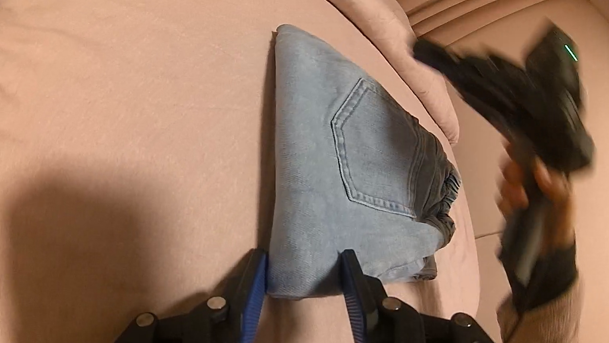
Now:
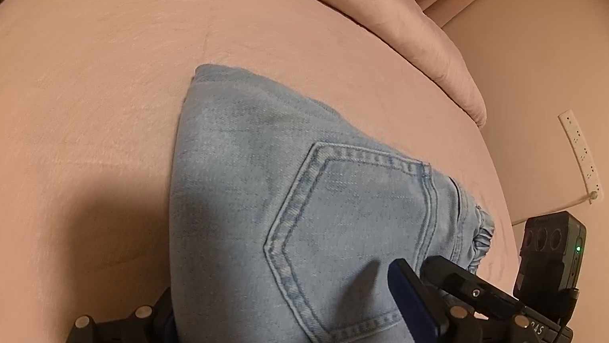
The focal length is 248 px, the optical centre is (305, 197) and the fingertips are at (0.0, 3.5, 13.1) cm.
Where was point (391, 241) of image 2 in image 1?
[399, 153]
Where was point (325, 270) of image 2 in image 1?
[361, 151]
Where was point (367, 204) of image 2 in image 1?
[387, 121]
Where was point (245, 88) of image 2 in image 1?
[320, 40]
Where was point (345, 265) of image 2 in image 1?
[373, 152]
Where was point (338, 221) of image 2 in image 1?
[371, 125]
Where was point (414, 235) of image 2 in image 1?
[411, 156]
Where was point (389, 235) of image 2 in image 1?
[398, 148]
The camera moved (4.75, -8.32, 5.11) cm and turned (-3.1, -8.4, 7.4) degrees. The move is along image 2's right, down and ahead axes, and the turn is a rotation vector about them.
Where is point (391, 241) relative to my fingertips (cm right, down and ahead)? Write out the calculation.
Same point in image 1: (399, 153)
Lens distortion: small
Corrected for the turn = (399, 153) rotated by (3.1, 8.4, -7.4) degrees = (437, 120)
Disparity in y = 120 − 241 = -121 px
Pixels from centre = 120 − 197 = -77 px
Depth = (focal length × move down − pixels from centre × move ahead) / disparity = (248 × (-8.32) − (-77) × 5.11) / (-121) = (-2063.36 − (-393.47)) / (-121) = -1669.89 / (-121) = 13.8 cm
Right of the camera ≈ 5.1 cm
Down from the camera ≈ 2.6 cm
From the fingertips = (right, down, depth) − fingertips = (5.1, 2.6, 13.8) − (0.0, 3.5, 13.1) = (5.1, -0.9, 0.7) cm
Would the fingertips close on that exact spot? no
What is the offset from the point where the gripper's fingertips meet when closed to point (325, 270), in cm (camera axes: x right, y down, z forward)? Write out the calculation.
Same point in image 1: (361, 151)
Lens distortion: small
Corrected for the turn = (361, 151) rotated by (3.1, 8.4, -7.4) degrees = (394, 125)
Disparity in y = 125 − 270 = -145 px
Pixels from centre = 125 − 197 = -72 px
Depth = (focal length × move down − pixels from centre × move ahead) / disparity = (248 × (-8.32) − (-72) × 5.11) / (-145) = (-2063.36 − (-367.92)) / (-145) = -1695.44 / (-145) = 11.7 cm
Right of the camera = (x − centre x) × depth / focal length = (325 − 305) × 11.7 / 248 = 0.9 cm
Down from the camera = (y − centre y) × depth / focal length = (270 − 197) × 11.7 / 248 = 3.4 cm
From the fingertips = (right, down, depth) − fingertips = (0.9, 3.4, 11.7) − (0.0, 3.5, 13.1) = (0.9, -0.1, -1.4) cm
Would the fingertips close on that exact spot? yes
